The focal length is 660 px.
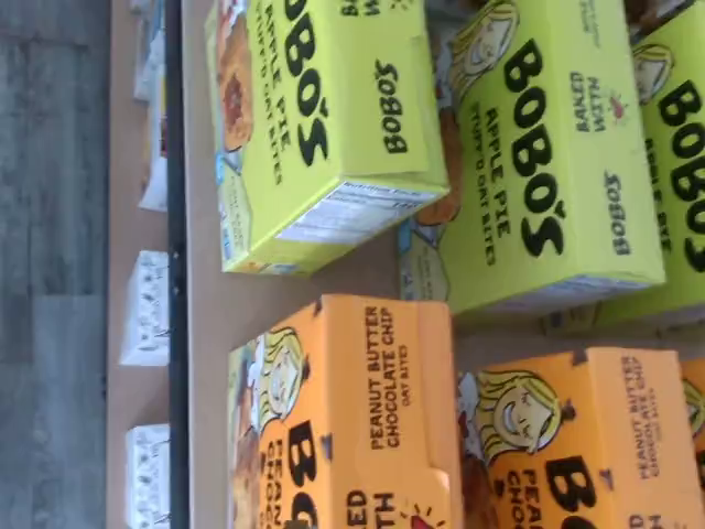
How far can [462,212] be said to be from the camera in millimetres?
346

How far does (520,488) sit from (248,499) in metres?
0.117

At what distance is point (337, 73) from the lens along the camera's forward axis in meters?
0.243

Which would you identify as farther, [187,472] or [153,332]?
[153,332]

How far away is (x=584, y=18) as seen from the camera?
30.6cm

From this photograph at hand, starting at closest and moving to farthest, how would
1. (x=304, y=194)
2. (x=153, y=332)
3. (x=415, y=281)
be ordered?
(x=304, y=194), (x=415, y=281), (x=153, y=332)

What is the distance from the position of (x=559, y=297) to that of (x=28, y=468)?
865 millimetres

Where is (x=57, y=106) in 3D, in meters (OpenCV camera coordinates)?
(-0.483, -0.270, 1.062)

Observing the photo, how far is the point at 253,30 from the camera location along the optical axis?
1.008 ft

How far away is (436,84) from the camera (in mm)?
381

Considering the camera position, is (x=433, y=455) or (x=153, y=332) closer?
(x=433, y=455)

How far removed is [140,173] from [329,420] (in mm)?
886

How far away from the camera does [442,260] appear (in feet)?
1.186

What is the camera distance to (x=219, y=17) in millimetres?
359

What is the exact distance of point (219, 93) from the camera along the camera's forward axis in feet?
1.165

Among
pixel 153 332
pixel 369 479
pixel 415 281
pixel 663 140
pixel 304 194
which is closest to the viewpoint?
pixel 369 479

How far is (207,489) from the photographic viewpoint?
33.3cm

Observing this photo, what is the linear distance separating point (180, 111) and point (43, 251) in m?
0.712

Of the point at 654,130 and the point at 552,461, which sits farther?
the point at 654,130

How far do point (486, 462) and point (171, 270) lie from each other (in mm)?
209

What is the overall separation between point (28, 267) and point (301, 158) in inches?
33.92

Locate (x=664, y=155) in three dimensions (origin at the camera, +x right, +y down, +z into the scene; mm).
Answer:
(151, -60, 333)

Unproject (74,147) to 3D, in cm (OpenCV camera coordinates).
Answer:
(-45.5, -20.4, 105.7)
